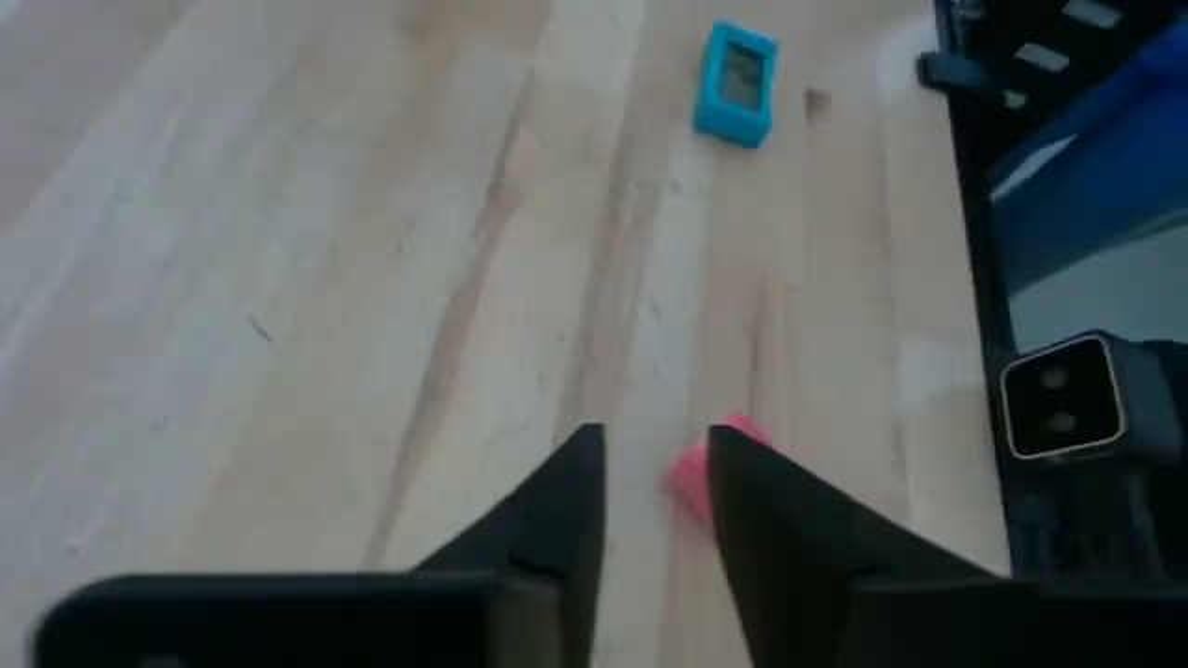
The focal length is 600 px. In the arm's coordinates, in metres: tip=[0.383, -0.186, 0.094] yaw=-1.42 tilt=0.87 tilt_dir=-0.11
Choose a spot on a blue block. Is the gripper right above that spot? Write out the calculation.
Blue block: pixel (732, 112)
Where the gripper would land: (545, 533)
Gap right in the picture ≈ 0.073 m
Gap up in the picture ≈ 0.184 m
Picture right, in the arm's axes = (cos(yaw), sin(yaw)) = (cos(-1.42), sin(-1.42)) = (0.150, -0.989)
Picture up, in the arm's axes = (-sin(yaw), cos(yaw)) = (0.989, 0.150)
Move = gap right · picture right + gap up · picture up = 0.073 · (0.150, -0.989) + 0.184 · (0.989, 0.150) = (0.193, -0.045) m
New position = tip + move = (0.383, -0.186) + (0.193, -0.045) = (0.576, -0.231) m
Distance to move = √(0.193² + (-0.045)²) = 0.198 m
Lined up (within 0.02 m)? 0.198 ≥ 0.02, so no
